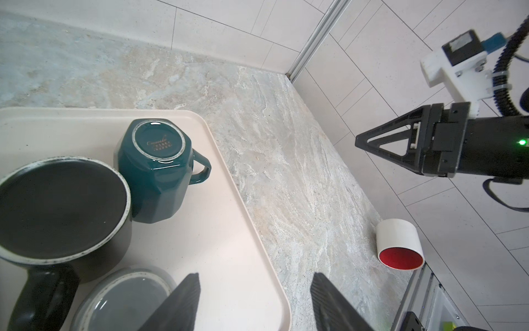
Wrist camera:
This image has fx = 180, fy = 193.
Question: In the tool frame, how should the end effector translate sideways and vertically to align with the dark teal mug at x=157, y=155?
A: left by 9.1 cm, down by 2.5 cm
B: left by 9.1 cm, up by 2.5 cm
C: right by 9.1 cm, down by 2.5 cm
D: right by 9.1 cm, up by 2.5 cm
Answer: B

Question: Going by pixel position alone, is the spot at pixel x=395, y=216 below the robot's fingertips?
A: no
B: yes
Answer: A

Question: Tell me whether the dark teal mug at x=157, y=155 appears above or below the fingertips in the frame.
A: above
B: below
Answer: A

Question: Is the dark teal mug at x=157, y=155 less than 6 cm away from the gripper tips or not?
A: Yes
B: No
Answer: B

